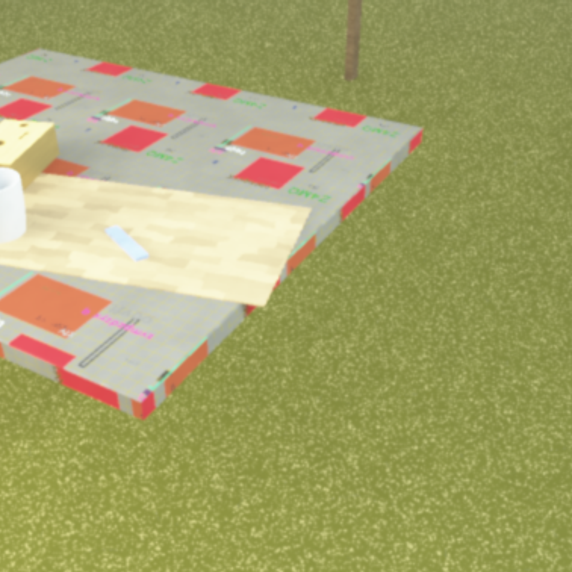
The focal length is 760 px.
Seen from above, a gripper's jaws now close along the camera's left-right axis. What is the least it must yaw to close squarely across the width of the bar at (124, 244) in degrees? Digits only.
37
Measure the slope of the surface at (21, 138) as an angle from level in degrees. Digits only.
1
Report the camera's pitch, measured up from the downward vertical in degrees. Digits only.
55
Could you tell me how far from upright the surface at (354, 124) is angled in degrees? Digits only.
90
